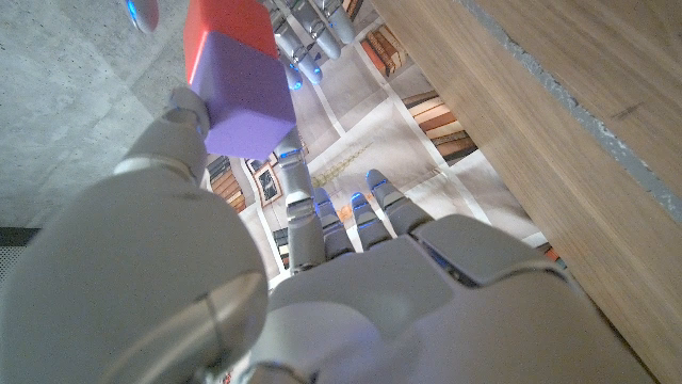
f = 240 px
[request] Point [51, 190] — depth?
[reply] It's 90.4 centimetres away.
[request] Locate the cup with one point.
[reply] I don't see any cup in this image.
